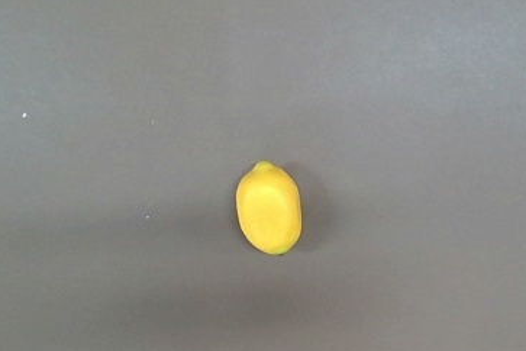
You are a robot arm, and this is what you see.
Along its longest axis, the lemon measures 87 mm.
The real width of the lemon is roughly 60 mm.
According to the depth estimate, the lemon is 521 mm from the camera.
